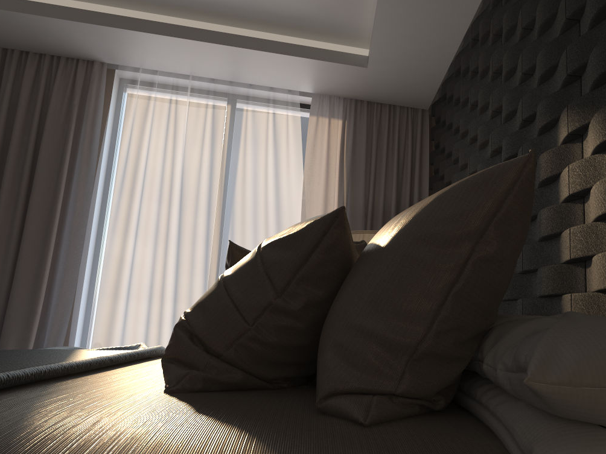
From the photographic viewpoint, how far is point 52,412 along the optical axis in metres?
0.87

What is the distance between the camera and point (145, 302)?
12.5 feet

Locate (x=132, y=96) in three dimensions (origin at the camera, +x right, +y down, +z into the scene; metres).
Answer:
(-1.23, -0.96, 4.03)

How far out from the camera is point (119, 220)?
3.82 metres

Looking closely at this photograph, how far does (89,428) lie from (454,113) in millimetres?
3059

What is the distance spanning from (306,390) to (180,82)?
3364 millimetres

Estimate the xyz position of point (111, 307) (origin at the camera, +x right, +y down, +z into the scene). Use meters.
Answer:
(-1.28, 0.54, 3.76)

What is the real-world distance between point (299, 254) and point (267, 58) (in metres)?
2.81

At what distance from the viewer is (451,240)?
921 mm

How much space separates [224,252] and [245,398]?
9.60ft

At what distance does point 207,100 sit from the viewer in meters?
4.07

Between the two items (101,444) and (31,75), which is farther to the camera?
(31,75)

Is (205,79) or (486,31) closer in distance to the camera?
(486,31)

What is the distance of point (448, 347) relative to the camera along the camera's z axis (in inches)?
35.9

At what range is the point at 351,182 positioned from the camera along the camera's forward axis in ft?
13.4

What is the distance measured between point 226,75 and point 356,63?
999 millimetres

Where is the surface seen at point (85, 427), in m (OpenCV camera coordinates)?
(-0.30, 0.28, 0.79)

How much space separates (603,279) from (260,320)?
2.92 ft

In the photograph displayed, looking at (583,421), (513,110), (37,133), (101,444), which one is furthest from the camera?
(37,133)

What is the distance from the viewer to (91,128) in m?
3.90

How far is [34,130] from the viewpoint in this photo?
3811 millimetres

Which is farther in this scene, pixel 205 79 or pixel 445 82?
pixel 205 79

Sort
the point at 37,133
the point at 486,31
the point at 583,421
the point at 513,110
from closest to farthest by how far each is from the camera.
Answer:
the point at 583,421
the point at 513,110
the point at 486,31
the point at 37,133
